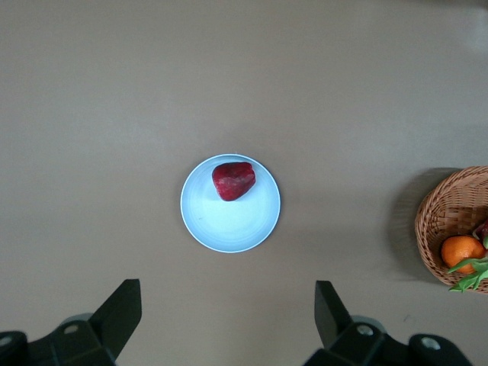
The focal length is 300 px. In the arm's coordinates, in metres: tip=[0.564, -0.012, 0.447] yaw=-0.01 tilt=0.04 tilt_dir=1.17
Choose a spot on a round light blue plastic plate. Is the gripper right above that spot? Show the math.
Round light blue plastic plate: pixel (232, 226)
Going straight down, the gripper lands at: (238, 206)
Offset right in the picture: about -0.012 m
Offset up in the picture: about -0.041 m
Picture right, in the arm's axes = (cos(yaw), sin(yaw)) = (cos(-0.01), sin(-0.01)) = (1.000, -0.010)
Picture up, in the arm's axes = (-sin(yaw), cos(yaw)) = (0.010, 1.000)
Move = offset right * picture right + offset up * picture up = -0.012 * (1.000, -0.010) + (-0.041) * (0.010, 1.000) = (-0.012, -0.041) m
New position = tip + move = (0.564, -0.012) + (-0.012, -0.041) = (0.552, -0.053) m
Length of the move = sqrt((-0.012)^2 + (-0.041)^2) = 0.043 m
Lined up (within 0.02 m)? 0.043 >= 0.02, so no
